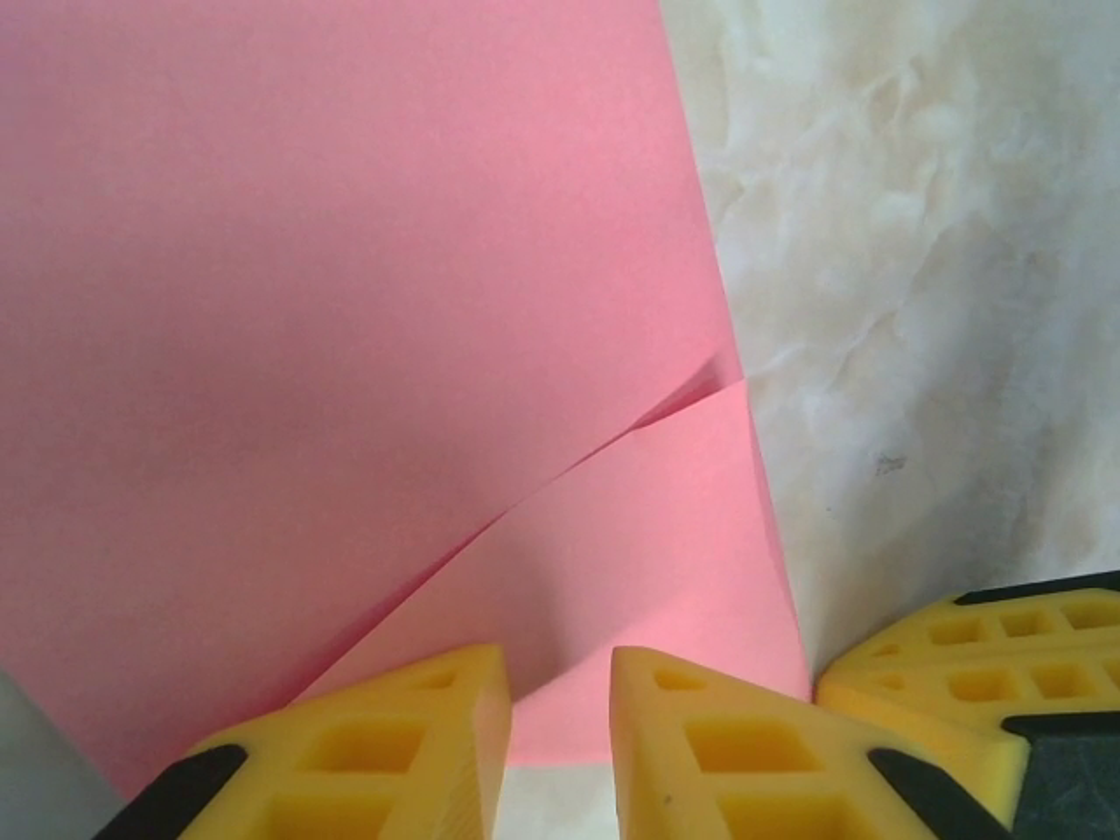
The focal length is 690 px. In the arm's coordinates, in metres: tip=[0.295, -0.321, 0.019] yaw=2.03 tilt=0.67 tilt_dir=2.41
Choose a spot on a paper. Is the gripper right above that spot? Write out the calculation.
Paper: at (350, 263)
Where the gripper would land: (536, 663)
Gap right in the picture ≈ -0.023 m
Gap up in the picture ≈ 0.055 m
Picture right, in the arm's axes = (cos(yaw), sin(yaw)) = (cos(2.03), sin(2.03)) = (-0.443, 0.896)
Picture up, in the arm's axes = (-sin(yaw), cos(yaw)) = (-0.896, -0.443)
Move = gap right × picture right + gap up × picture up = -0.023 × (-0.443, 0.896) + 0.055 × (-0.896, -0.443) = (-0.039, -0.045) m
New position = tip + move = (0.295, -0.321) + (-0.039, -0.045) = (0.256, -0.366) m
Length of the move = √((-0.039)² + (-0.045)²) = 0.060 m
Lined up (within 0.02 m)? 0.060 ≥ 0.02, so no
